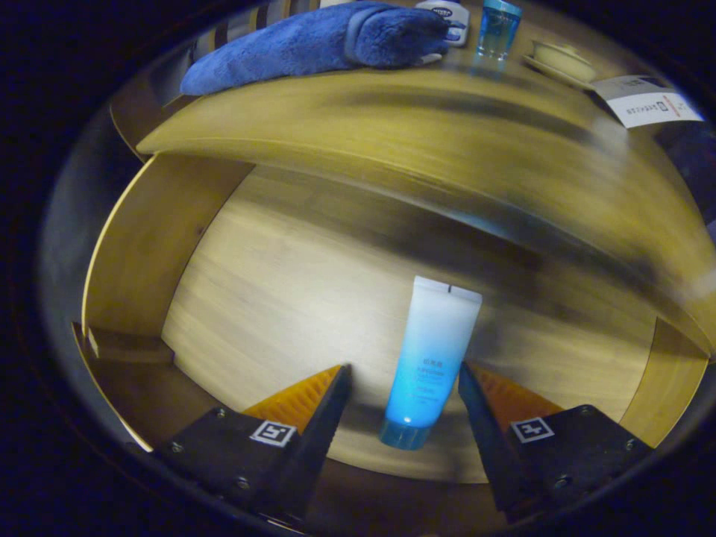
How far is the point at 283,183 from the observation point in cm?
20.7

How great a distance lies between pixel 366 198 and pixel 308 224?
2.02 inches

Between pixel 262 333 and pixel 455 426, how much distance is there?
16.3cm

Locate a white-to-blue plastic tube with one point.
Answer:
[426, 362]

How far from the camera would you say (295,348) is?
0.164 m

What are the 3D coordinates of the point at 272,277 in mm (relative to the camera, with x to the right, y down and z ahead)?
(-66, 7, 180)

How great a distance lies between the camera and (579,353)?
0.114 m

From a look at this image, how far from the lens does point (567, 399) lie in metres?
0.106

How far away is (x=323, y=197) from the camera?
0.640 ft

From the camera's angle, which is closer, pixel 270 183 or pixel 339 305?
pixel 339 305

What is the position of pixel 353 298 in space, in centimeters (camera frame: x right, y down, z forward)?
(-0.3, 2.3, 16.5)

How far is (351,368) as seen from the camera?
6.03 inches

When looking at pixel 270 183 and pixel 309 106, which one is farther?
pixel 270 183

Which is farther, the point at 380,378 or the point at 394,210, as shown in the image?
the point at 394,210

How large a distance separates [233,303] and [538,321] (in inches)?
9.16

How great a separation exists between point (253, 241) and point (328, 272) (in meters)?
0.077

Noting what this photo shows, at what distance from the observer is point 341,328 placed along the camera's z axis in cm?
16.1

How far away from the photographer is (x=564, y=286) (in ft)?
0.425
